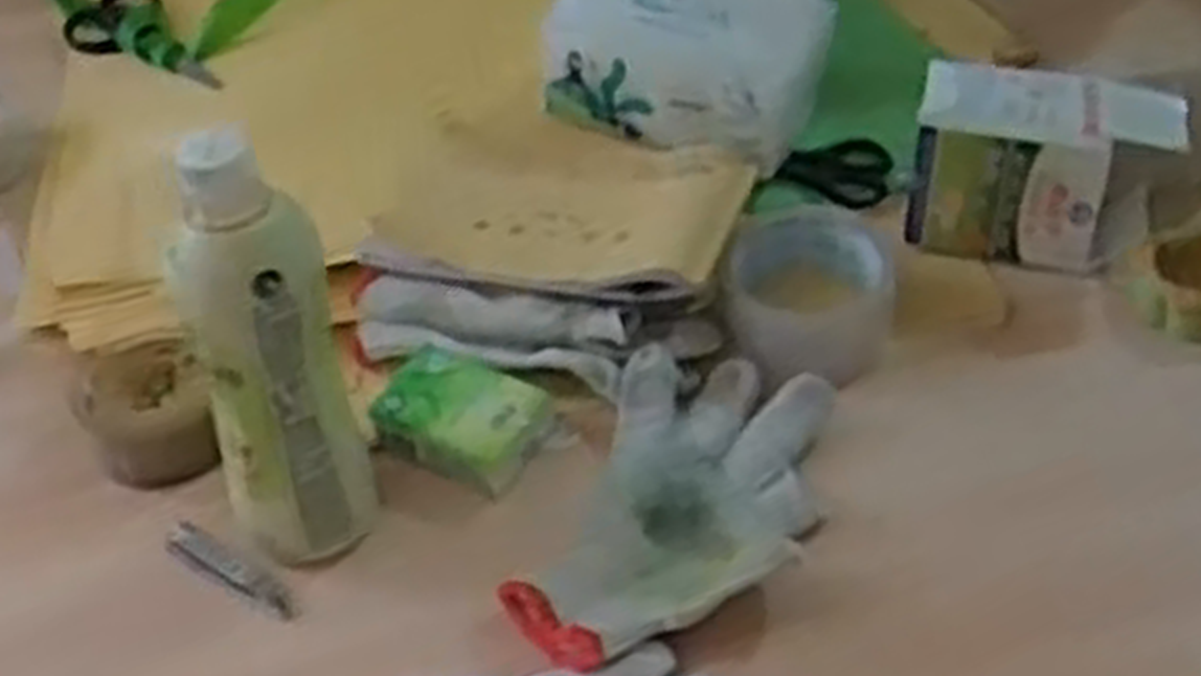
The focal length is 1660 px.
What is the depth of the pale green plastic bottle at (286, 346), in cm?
69.9
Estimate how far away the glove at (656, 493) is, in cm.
75.2
